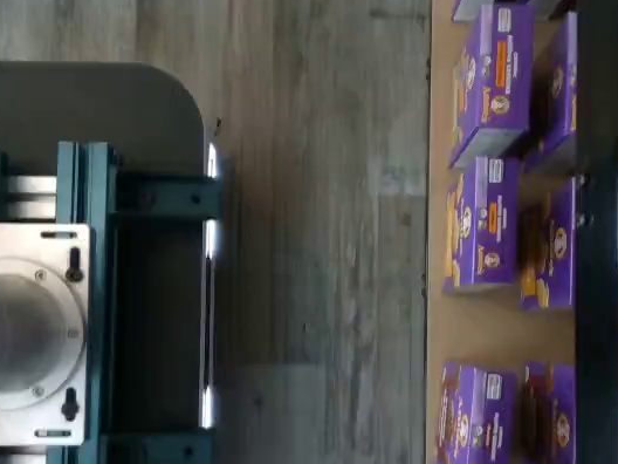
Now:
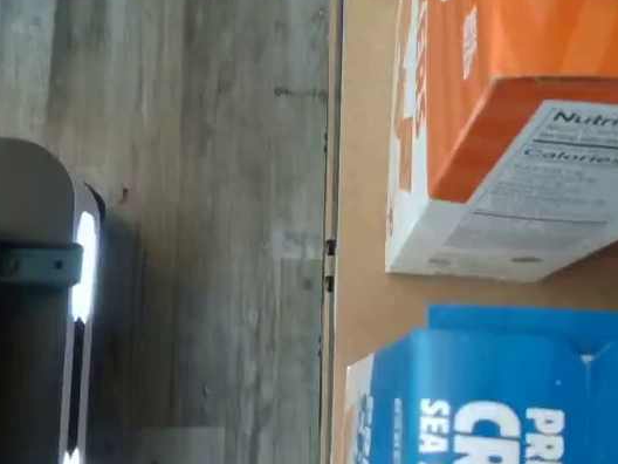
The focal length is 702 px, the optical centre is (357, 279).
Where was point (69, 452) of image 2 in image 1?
[204, 390]
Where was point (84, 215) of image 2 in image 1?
[211, 146]
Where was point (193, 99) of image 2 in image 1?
[286, 24]
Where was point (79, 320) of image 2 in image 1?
[208, 256]
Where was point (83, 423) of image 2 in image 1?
[211, 360]
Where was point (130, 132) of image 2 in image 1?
[222, 60]
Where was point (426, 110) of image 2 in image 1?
out of view
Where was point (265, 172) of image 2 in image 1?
[361, 103]
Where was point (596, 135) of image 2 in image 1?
out of view
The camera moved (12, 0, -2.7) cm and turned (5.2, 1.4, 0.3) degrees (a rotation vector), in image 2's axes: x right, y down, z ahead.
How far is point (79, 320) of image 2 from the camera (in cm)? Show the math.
Same point in image 1: (208, 256)
Lens distortion: small
Without the rotation = (208, 256) rotated by (-5.2, -1.4, -0.3) degrees = (190, 321)
Disparity in x = 190 - 79 = 111 px
Pixels from centre = 190 - 357 = -167 px
Depth = (focal length * move right - pixels from centre * move ahead) / disparity = (702 * 12 - (-167) * (-2.7)) / 111 = (8424 - 450.9) / 111 = 7973.1 / 111 = 71.8 cm
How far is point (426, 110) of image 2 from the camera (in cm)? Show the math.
Same point in image 1: out of view, so can't triangulate
Estimated depth: about 21.0 cm
